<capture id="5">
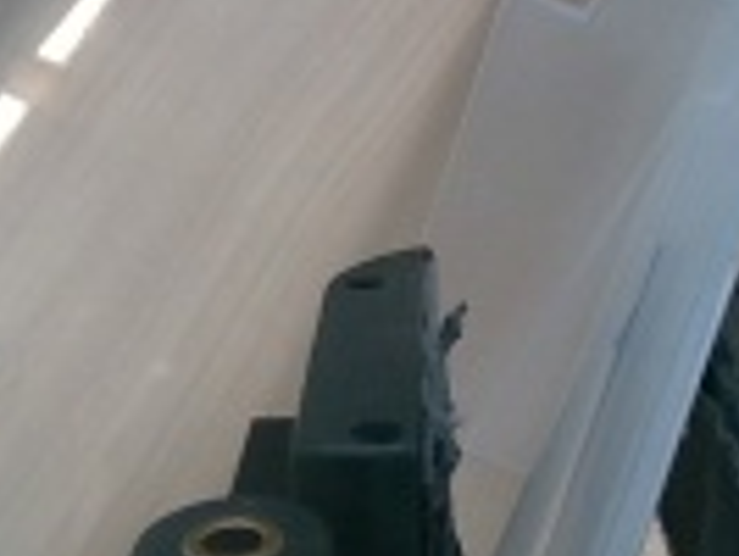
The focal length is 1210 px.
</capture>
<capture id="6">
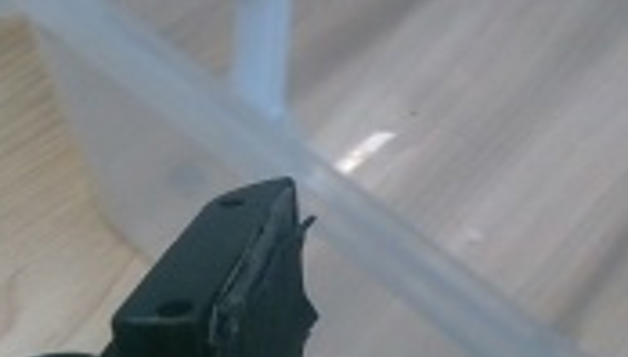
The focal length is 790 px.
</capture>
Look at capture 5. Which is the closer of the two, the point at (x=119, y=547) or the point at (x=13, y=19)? The point at (x=119, y=547)
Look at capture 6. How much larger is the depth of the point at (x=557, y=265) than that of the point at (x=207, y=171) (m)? Approx. 0.066 metres
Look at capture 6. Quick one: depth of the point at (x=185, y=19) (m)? Approx. 0.302 metres
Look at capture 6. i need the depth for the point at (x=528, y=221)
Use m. Approx. 0.256 metres
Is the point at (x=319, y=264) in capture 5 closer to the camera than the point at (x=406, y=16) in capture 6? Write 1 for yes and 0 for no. 1
